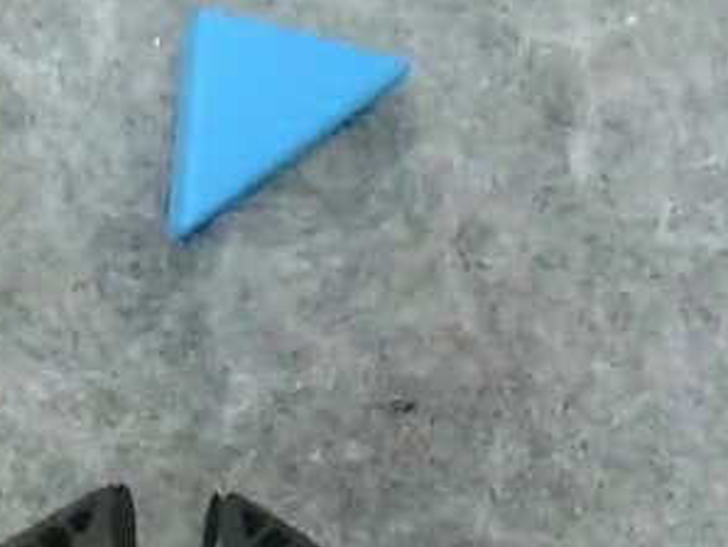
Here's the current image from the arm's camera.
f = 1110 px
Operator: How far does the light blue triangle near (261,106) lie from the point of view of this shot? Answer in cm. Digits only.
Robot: 16.9
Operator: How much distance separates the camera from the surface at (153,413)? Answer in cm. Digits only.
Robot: 15.8
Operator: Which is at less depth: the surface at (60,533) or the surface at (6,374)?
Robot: surface at (60,533)
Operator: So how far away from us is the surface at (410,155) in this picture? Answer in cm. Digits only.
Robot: 18.6
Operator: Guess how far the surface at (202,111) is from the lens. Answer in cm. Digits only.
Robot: 16.5
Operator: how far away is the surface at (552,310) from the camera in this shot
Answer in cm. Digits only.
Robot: 19.2
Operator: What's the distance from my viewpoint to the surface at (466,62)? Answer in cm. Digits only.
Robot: 19.4
